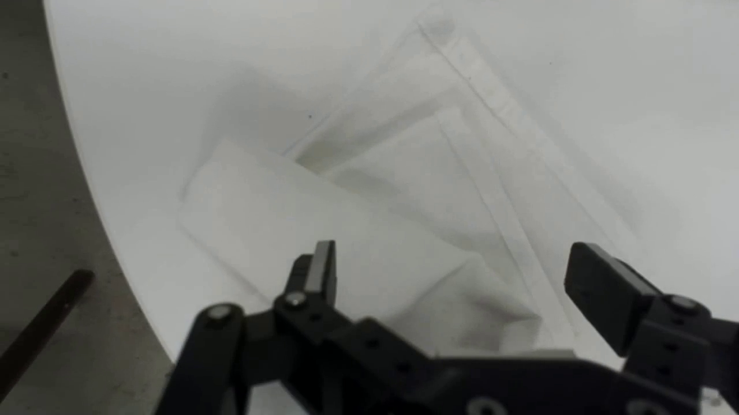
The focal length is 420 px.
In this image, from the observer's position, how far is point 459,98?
0.206 meters

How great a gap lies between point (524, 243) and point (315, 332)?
0.157m

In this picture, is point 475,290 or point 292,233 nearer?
point 292,233

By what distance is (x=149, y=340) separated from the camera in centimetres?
104.2

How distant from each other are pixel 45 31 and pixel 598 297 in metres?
1.079

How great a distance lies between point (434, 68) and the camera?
0.199 meters

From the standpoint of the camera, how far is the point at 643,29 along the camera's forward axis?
218mm

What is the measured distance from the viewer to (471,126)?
0.687ft

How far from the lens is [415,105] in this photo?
0.203 metres

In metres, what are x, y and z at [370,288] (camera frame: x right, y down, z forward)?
(0.001, 0.039, 0.206)

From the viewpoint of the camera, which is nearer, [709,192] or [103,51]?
[103,51]

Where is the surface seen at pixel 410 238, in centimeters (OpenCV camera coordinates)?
(2.0, 1.5, 20.6)

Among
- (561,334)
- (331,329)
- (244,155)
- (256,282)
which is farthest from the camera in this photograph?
(561,334)

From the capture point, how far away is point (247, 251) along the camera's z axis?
0.195m

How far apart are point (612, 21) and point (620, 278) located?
0.152 m

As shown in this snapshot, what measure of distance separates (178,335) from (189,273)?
0.118 ft

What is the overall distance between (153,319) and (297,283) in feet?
0.428

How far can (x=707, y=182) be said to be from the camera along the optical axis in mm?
247

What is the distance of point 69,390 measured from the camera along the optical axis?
41.62 inches

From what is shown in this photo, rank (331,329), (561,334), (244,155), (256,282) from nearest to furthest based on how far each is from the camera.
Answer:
(331,329) < (244,155) < (256,282) < (561,334)

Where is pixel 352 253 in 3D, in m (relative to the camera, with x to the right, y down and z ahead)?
(-0.008, 0.022, 0.199)

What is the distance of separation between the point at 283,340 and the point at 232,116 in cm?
12.5

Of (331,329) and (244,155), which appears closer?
(331,329)
